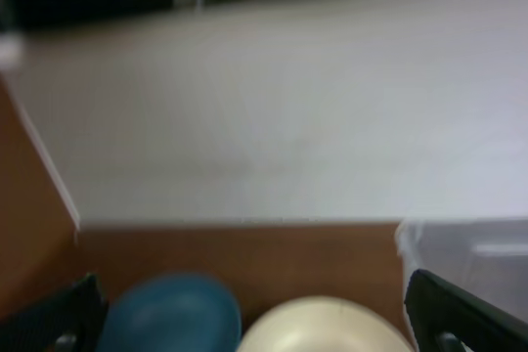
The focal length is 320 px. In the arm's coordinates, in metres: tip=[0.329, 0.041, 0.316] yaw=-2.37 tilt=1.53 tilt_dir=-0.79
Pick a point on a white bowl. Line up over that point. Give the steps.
White bowl: at (315, 324)
Where the gripper would land: below the picture
Offset right in the picture ≈ 0.036 m
Offset up in the picture ≈ 0.208 m
Picture right, in the arm's axes = (cos(yaw), sin(yaw)) = (cos(-2.37), sin(-2.37)) = (-0.717, -0.697)
Picture up, in the arm's axes = (-sin(yaw), cos(yaw)) = (0.697, -0.717)
Move = offset right × picture right + offset up × picture up = 0.036 × (-0.717, -0.697) + 0.208 × (0.697, -0.717) = (0.119, -0.174) m
Goal = tip + move = (0.329, 0.041) + (0.119, -0.174) = (0.448, -0.133) m
Distance to move = √(0.119² + (-0.174)²) = 0.211 m
Already lined up (within 0.02 m)? 0.211 ≥ 0.02, so no
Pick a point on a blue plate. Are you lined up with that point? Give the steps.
Blue plate: at (174, 316)
Where the gripper would land: below the picture
Offset right in the picture ≈ -0.171 m
Offset up in the picture ≈ 0.254 m
Picture right, in the arm's axes = (cos(yaw), sin(yaw)) = (cos(-2.37), sin(-2.37)) = (-0.717, -0.697)
Picture up, in the arm's axes = (-sin(yaw), cos(yaw)) = (0.697, -0.717)
Move = offset right × picture right + offset up × picture up = -0.171 × (-0.717, -0.697) + 0.254 × (0.697, -0.717) = (0.300, -0.063) m
Goal = tip + move = (0.329, 0.041) + (0.300, -0.063) = (0.629, -0.022) m
Distance to move = √(0.300² + (-0.063)²) = 0.307 m
Lined up (within 0.02 m)? 0.307 ≥ 0.02, so no
